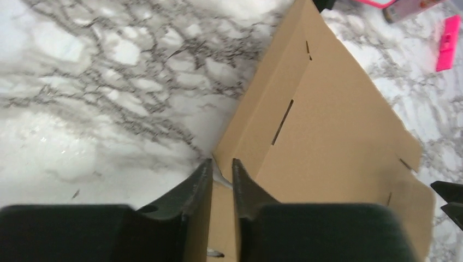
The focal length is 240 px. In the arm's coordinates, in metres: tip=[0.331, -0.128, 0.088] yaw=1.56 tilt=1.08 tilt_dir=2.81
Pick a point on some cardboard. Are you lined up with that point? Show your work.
Cardboard: at (339, 158)
Going straight down, the gripper lands at: (182, 163)
Gap right in the image ≈ 0.217 m
Gap up in the image ≈ 0.005 m
Image right, in the arm's axes = (cos(yaw), sin(yaw)) = (cos(1.56), sin(1.56)) = (0.011, 1.000)
Image up, in the arm's axes = (-sin(yaw), cos(yaw)) = (-1.000, 0.011)
Move = gap right × image right + gap up × image up = 0.217 × (0.011, 1.000) + 0.005 × (-1.000, 0.011) = (-0.003, 0.217) m
New position = tip + move = (0.331, -0.128) + (-0.003, 0.217) = (0.328, 0.089) m
Distance to move = √((-0.003)² + 0.217²) = 0.217 m
Lined up (within 0.02 m)? 0.217 ≥ 0.02, so no
